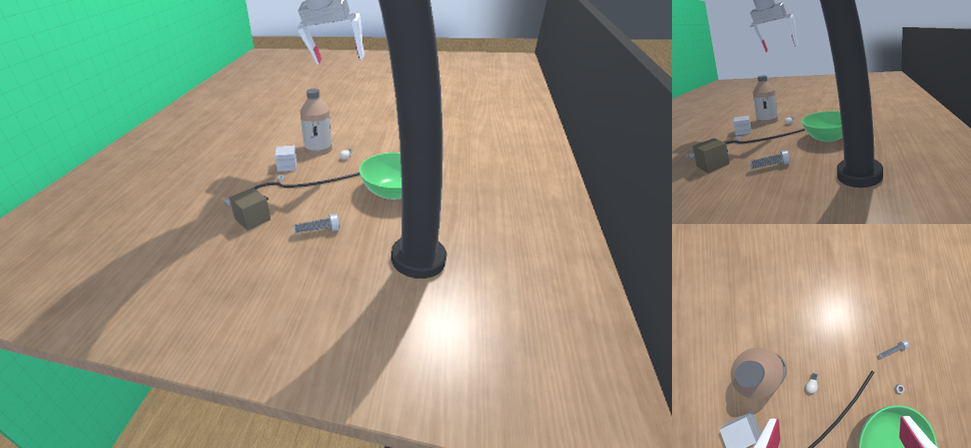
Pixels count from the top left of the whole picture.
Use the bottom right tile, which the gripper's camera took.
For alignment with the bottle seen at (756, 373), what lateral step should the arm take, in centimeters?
Left 8.7 centimeters
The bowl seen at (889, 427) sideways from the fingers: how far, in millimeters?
Right 119 millimeters
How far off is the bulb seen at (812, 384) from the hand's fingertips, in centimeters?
21.0 centimeters
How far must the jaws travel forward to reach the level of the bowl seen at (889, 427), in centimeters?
20.3 centimeters
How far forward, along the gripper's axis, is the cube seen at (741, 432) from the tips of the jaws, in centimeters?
13.9 centimeters
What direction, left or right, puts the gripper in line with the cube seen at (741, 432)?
Left
